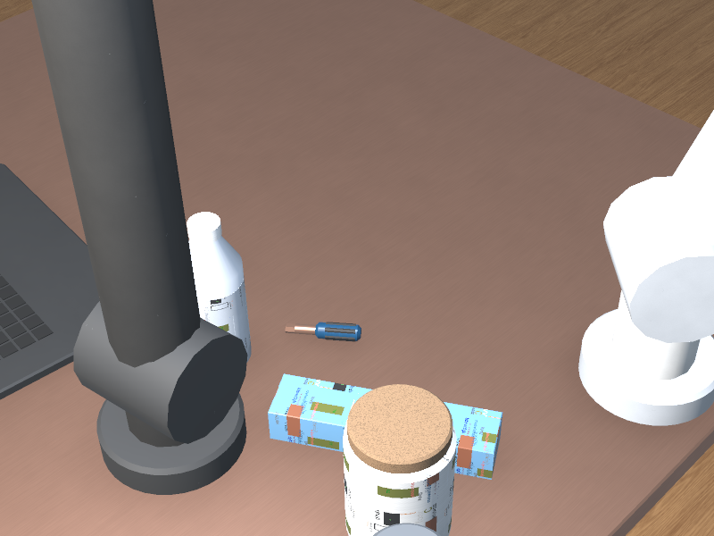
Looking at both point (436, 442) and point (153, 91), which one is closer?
point (153, 91)

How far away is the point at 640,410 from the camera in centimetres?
104.8

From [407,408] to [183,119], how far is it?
66.9 cm

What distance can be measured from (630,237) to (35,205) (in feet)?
2.207

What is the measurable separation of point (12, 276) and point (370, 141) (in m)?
0.454

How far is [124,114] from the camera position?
0.782 meters

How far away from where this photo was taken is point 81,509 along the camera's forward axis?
999mm

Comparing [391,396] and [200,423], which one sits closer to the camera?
[391,396]

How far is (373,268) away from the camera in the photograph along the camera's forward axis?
1.232m

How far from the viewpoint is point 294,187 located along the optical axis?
1.341 metres

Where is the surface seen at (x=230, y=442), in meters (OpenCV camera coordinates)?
(-0.110, 0.152, 1.012)

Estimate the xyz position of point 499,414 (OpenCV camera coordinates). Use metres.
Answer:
(0.126, 0.130, 1.026)

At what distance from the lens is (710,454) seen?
1.875 meters

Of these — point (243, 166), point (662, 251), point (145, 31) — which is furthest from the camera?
point (243, 166)

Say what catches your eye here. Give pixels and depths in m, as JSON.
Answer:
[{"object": "screwdriver", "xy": [327, 330], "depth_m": 1.139}]

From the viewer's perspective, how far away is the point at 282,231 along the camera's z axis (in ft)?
4.199

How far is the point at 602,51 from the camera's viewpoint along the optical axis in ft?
9.255

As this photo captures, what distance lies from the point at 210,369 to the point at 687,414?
435 mm
